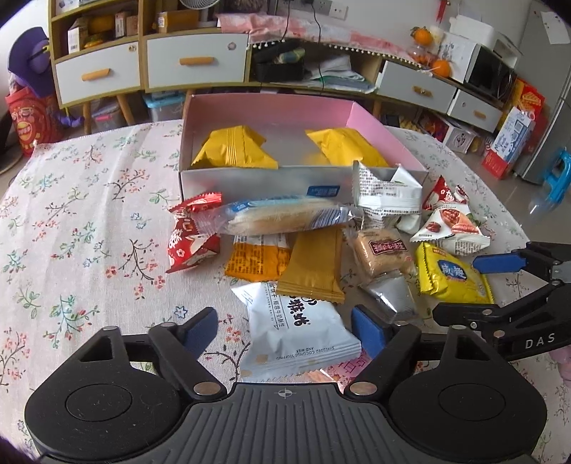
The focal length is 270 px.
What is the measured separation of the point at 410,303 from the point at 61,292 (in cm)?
26.8

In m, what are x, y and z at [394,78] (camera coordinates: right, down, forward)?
(0.460, -0.715, 0.904)

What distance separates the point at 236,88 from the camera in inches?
35.07

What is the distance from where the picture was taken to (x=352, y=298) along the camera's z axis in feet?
0.622

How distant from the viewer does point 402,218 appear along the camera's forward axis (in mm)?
235

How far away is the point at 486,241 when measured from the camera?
18.8 cm

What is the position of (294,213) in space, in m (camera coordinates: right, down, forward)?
(0.006, -0.024, 0.191)

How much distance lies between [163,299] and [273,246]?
9.0cm

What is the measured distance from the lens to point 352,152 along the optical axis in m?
0.256

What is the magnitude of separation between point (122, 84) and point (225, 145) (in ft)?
2.956

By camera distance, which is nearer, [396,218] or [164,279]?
[164,279]

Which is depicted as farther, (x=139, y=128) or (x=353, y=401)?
(x=139, y=128)

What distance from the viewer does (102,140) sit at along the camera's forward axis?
291 millimetres

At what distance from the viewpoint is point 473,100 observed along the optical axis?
999 millimetres

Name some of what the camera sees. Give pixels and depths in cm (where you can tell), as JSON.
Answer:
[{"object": "long clear-wrapped wafer", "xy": [286, 216]}, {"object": "white milk-snack packet", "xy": [296, 328], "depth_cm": 12.8}, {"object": "brown biscuit square", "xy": [385, 250], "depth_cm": 19.9}, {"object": "desk", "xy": [71, 221], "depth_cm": 20.0}, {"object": "crumpled silver wrapper", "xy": [393, 296], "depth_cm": 17.4}, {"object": "white folded bag", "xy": [385, 193], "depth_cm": 21.1}]

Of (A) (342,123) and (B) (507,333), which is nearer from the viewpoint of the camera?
(B) (507,333)

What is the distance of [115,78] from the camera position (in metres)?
0.672

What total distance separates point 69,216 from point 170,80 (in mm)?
821
